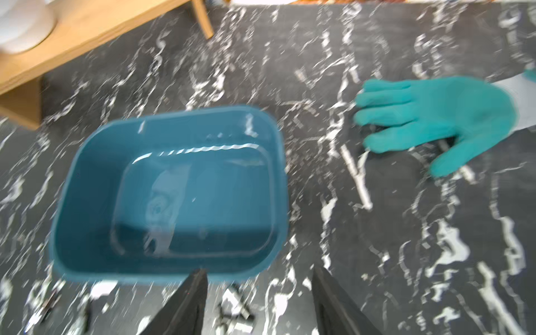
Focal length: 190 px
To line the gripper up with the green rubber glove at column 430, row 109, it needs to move 20.4 centimeters right.
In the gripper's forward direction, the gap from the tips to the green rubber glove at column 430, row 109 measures 17.1 centimeters.
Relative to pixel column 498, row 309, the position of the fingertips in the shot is higher.
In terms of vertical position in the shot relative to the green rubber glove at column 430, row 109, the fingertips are further down.
